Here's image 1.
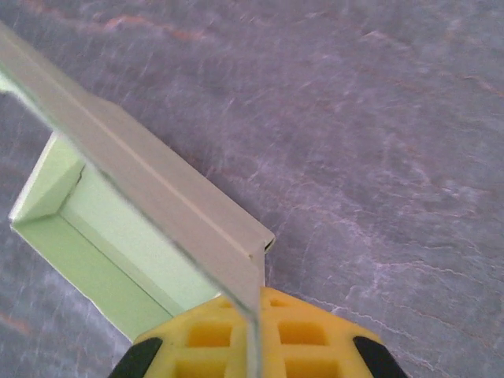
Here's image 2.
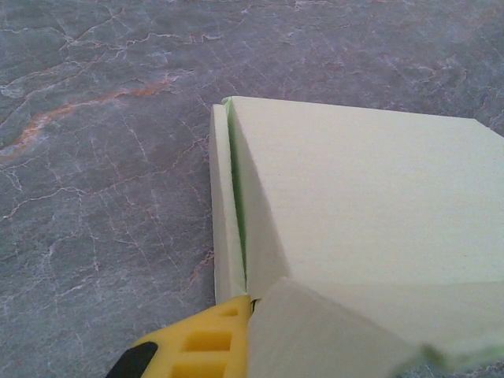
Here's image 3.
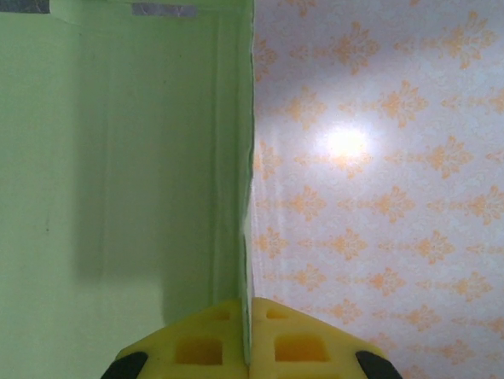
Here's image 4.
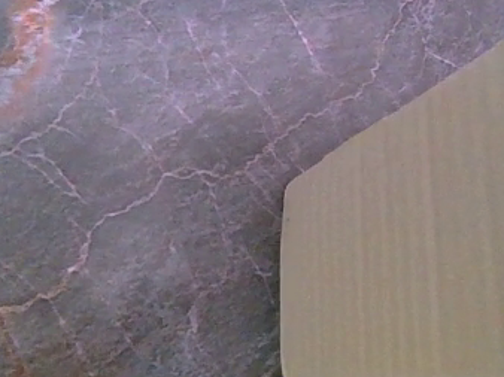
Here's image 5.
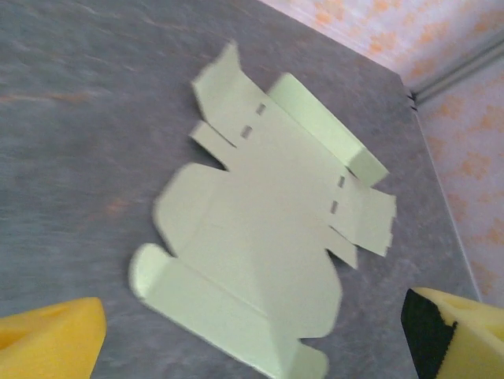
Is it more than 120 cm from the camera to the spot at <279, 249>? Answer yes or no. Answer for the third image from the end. No
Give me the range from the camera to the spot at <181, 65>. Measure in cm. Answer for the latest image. 33.4 cm
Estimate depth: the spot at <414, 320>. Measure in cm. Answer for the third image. 56.5 cm
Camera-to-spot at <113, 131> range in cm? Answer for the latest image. 26.6 cm
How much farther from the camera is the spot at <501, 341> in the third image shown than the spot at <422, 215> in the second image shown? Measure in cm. 45.2 cm
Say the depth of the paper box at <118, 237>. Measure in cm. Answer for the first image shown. 22.5 cm
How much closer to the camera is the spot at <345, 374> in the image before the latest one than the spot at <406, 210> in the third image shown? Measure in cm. 39.7 cm
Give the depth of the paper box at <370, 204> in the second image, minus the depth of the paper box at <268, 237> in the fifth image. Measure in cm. -22.2 cm
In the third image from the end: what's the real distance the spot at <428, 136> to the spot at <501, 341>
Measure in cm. 38.2 cm
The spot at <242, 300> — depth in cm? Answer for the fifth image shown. 27.4 cm
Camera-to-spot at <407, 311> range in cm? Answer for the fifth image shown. 9.1 cm
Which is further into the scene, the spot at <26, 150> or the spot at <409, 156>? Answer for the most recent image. The spot at <409, 156>
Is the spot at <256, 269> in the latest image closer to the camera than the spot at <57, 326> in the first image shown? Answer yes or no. No
